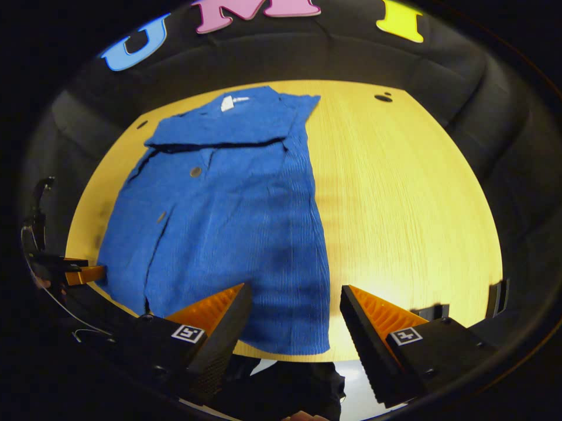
Less than 20 inches from the camera: is that where the surface at column 438, row 287 is?
Answer: yep
How far apart are the surface at column 305, row 158 and the surface at column 238, row 133 in real space, point to point?
Answer: 5.6 inches
I need to know: is the surface at column 305, row 158 nearer the camera than the surface at column 296, row 224 is?
Answer: nope
Tell me the distance from the viewpoint to the surface at column 446, row 285.
Answer: 6.6 inches
Which sits further from the lens, the surface at column 352, row 182 or the surface at column 290, row 243?
Answer: the surface at column 352, row 182
What's the range from the camera to the surface at column 238, row 133?
Answer: 12.4 inches
